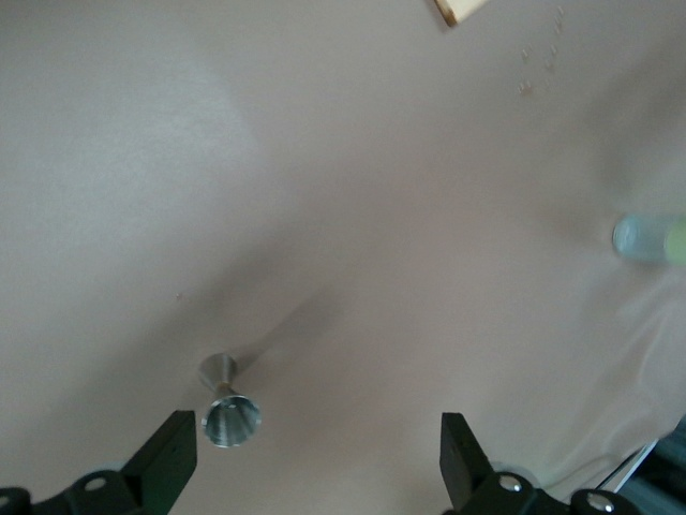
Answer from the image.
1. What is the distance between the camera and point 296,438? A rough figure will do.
Looks like 20 inches.
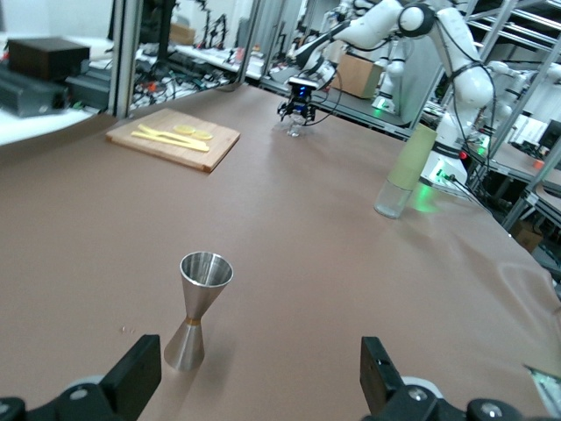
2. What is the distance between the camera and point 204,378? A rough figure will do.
Looks like 13 inches.
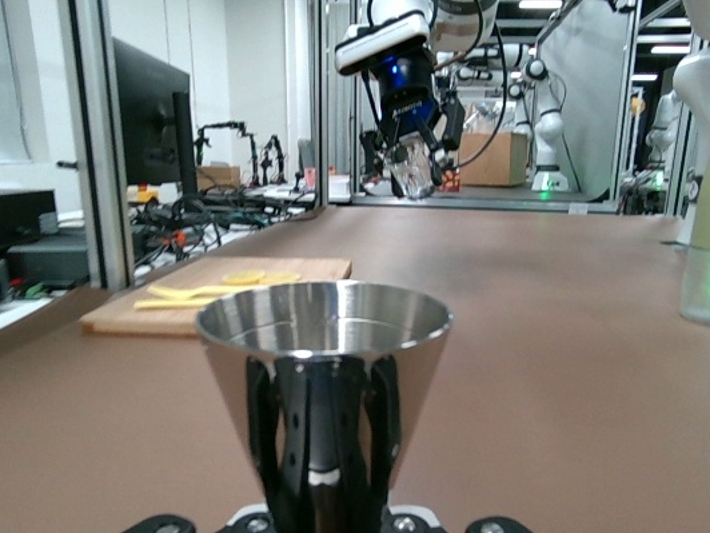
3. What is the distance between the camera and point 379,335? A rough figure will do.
Looks like 4 inches.
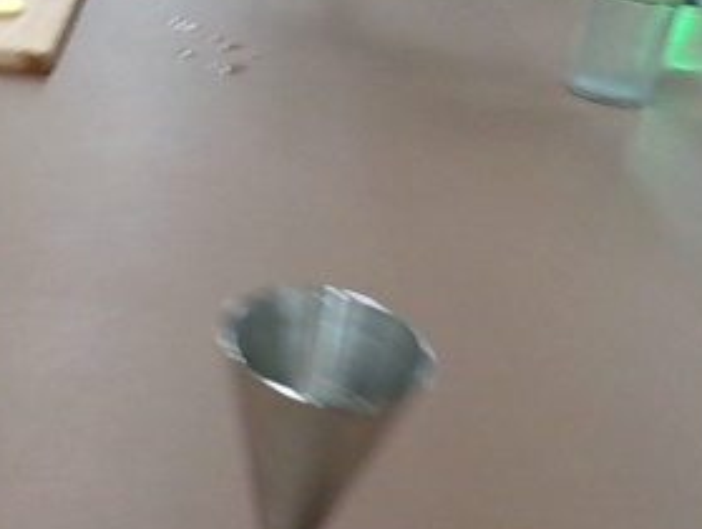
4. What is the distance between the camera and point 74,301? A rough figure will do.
Looks like 17 inches.
